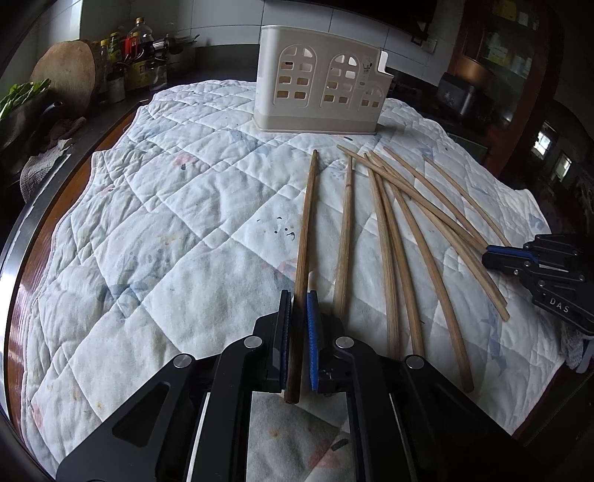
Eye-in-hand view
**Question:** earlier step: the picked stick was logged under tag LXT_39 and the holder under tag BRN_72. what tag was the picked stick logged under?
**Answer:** tag LXT_39

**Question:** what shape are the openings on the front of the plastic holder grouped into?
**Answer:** they're grouped into arched window shapes made of small slots.

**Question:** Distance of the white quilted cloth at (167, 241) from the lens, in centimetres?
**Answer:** 14.2

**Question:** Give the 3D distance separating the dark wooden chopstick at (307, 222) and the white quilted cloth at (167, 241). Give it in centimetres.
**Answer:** 10.3

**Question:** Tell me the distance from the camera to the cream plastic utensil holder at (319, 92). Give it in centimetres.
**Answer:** 24.1

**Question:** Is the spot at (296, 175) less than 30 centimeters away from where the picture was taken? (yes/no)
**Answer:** yes

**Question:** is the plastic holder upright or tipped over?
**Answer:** it's standing upright.

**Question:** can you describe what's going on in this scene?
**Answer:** a gripper is reaching over a table covered with a padded, quilted cloth, with one thin wooden stick between its jaws. more sticks are spread out to the right, and a pale plastic holder sits at the back. part of another gripper shows at the right edge, with kitchen counters and a cabinet behind.

